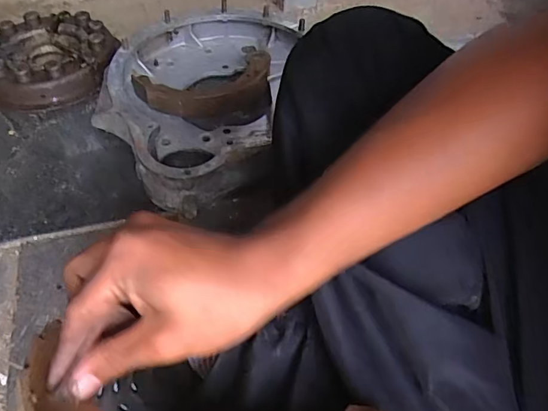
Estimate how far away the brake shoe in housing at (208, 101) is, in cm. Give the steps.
Edges: (134, 92), (270, 66)
Real span: about 22.2 cm
Span in pixels = sqrt((270 - 134)^2 + (92 - 66)^2) = 138 px
Focal length: about 480 px
Distance from the camera = focal length * real span / span in pixels = 480 * 22.2 / 138 = 77.2 cm
